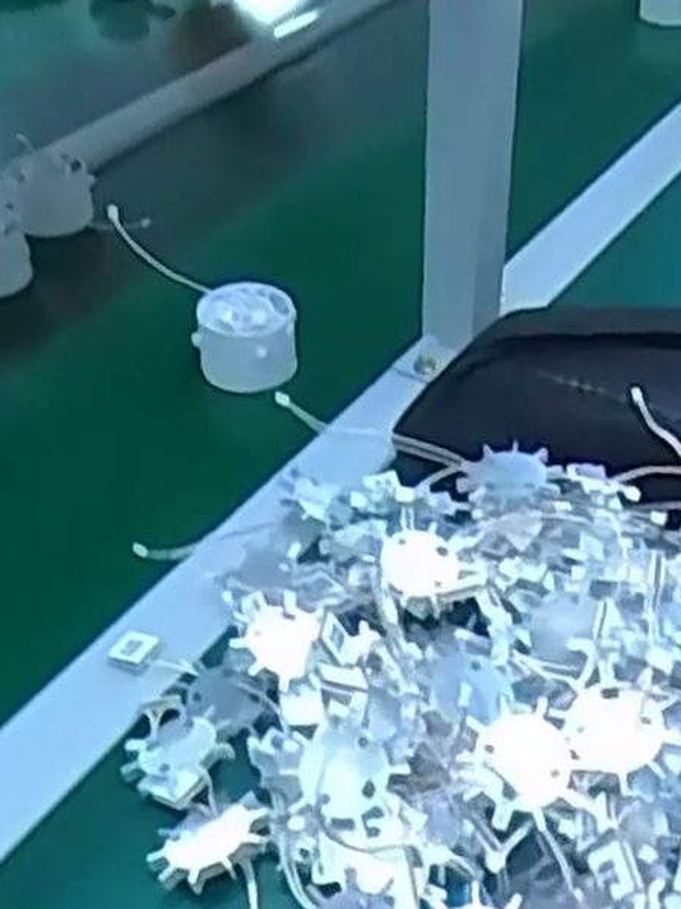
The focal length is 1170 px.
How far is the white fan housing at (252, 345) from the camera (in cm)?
61.1
